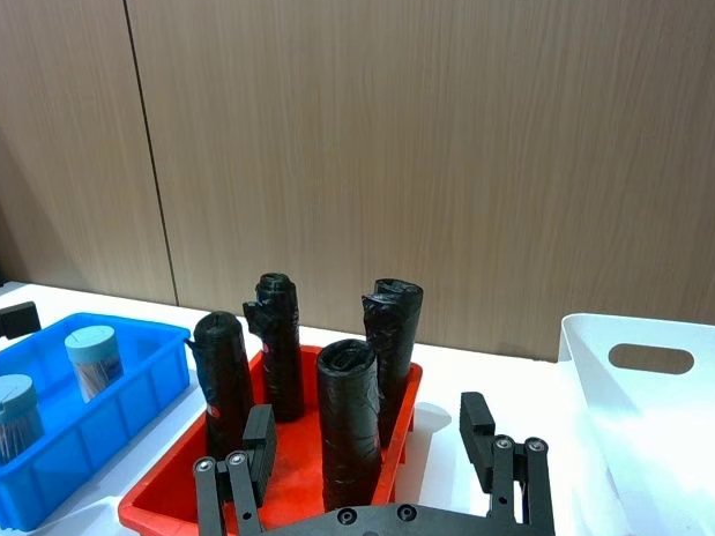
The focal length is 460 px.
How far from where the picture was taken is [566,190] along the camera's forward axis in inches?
20.36

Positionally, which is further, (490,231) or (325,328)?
(325,328)

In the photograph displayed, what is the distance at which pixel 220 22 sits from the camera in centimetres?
57.4

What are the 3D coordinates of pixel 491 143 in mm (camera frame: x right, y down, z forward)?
(155, -144, 525)

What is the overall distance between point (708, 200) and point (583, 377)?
22.8 centimetres

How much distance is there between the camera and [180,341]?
52.3 centimetres

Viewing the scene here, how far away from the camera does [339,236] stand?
0.626 meters

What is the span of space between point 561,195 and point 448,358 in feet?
0.820

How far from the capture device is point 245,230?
26.34 inches

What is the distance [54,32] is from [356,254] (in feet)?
1.764

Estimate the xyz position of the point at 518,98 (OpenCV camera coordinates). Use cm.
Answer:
(17.7, -18.7, 50.0)

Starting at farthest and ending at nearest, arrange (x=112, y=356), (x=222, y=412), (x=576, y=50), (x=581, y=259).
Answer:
(x=581, y=259) > (x=112, y=356) > (x=576, y=50) > (x=222, y=412)

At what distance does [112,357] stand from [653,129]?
0.629 meters

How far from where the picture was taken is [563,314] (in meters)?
0.568

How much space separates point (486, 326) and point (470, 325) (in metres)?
0.021

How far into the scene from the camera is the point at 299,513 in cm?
38.2

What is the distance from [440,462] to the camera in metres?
0.437

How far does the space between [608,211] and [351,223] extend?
12.16 inches

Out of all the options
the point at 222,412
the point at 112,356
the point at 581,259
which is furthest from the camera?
the point at 581,259

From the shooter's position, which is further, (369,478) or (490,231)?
(490,231)

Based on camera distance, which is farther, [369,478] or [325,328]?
[325,328]

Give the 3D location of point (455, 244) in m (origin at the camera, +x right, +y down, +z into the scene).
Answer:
(0.125, -0.030, 0.580)

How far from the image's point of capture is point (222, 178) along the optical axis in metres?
0.651
